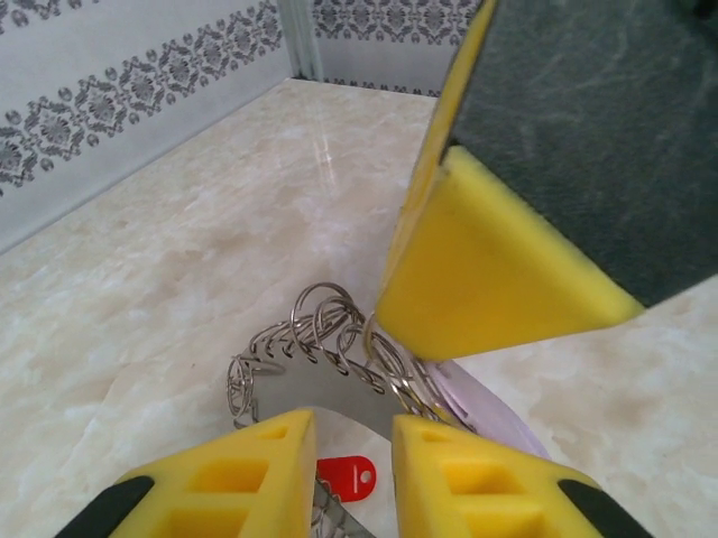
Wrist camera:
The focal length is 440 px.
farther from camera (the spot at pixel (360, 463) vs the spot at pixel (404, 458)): spot at pixel (360, 463)
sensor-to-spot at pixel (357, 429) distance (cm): 25.9
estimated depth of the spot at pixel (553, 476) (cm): 6.5
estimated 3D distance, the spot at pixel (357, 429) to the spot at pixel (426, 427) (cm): 18.8
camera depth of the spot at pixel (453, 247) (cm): 6.5
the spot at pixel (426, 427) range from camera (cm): 8.2
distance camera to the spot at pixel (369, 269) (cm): 35.6
